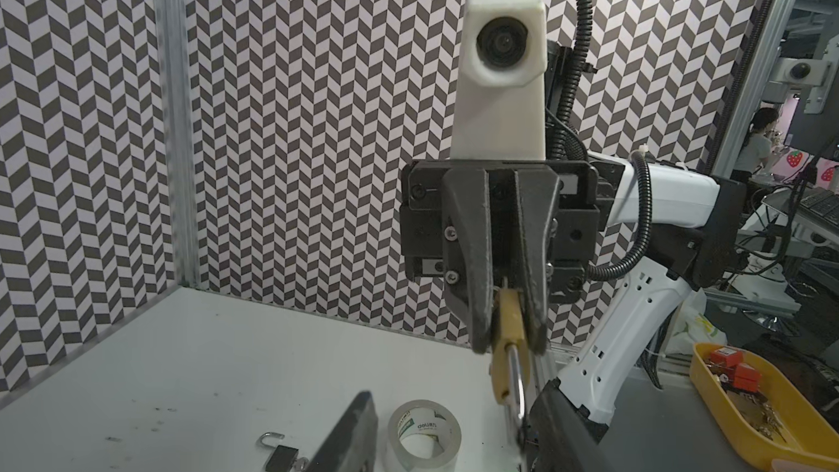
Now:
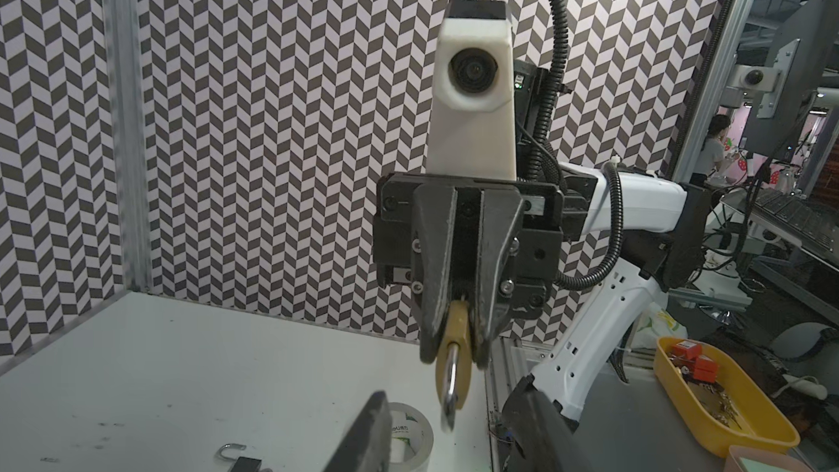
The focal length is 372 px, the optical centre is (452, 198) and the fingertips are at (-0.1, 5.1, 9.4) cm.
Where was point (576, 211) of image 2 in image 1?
[603, 198]
